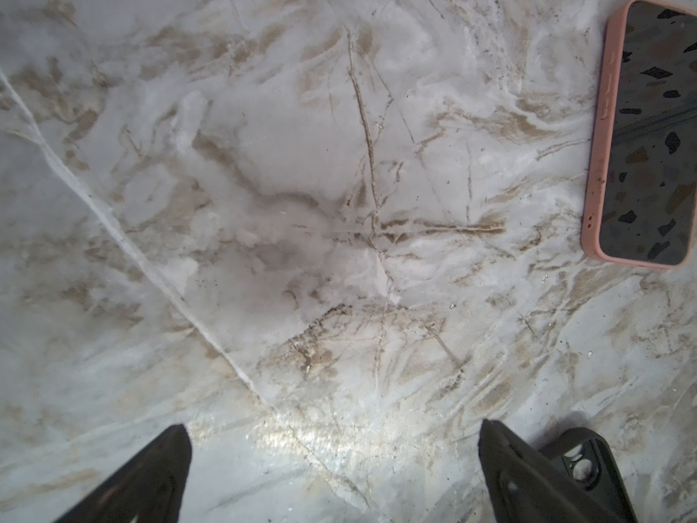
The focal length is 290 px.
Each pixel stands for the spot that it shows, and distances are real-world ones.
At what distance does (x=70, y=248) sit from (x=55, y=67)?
0.08 m

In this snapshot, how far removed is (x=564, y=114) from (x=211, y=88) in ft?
0.69

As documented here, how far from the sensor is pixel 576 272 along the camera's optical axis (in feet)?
0.65

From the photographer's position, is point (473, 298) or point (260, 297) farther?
point (473, 298)

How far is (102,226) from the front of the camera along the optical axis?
14.2 centimetres

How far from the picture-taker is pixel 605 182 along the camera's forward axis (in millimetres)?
189

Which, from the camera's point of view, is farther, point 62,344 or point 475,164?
point 475,164

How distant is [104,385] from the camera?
14.1cm

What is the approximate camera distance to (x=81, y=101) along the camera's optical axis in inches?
5.52

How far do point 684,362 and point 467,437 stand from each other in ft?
0.56

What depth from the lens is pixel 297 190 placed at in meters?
0.16

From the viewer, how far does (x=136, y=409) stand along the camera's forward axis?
0.14 metres

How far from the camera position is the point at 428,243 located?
0.18m

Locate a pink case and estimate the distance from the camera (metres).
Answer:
[652, 135], 0.196 metres

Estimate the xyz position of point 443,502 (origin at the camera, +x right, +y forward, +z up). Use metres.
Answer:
(0.058, 0.178, -0.139)

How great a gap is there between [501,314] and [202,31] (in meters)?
0.22

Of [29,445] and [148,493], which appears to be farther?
[29,445]

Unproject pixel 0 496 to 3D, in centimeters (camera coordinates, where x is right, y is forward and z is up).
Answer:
(-17.1, 13.1, -10.8)
